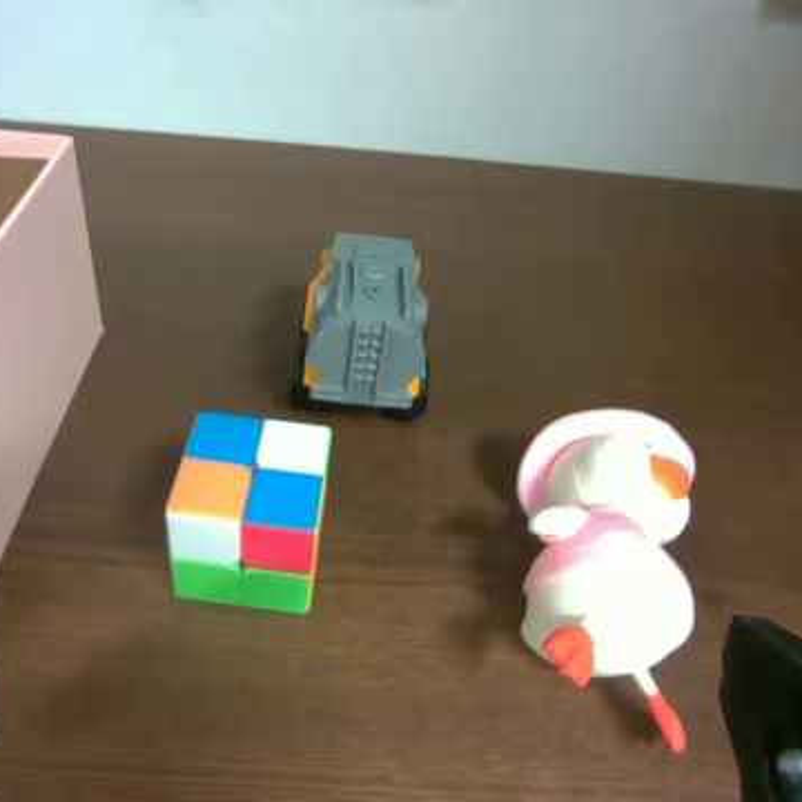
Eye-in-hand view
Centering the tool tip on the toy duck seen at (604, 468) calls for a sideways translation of 10.1 cm to the right.
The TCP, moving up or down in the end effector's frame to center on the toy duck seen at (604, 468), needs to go 6.6 cm down.
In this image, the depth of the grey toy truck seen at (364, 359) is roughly 30.3 cm.
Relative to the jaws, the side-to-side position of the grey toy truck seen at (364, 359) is 1.1 cm to the right.
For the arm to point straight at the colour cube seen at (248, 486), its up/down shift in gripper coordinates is 5.7 cm down.
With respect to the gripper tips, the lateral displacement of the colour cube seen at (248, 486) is 3.0 cm to the left.
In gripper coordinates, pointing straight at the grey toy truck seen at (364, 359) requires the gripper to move down.
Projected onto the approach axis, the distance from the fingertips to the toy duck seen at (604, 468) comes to 16.5 cm.
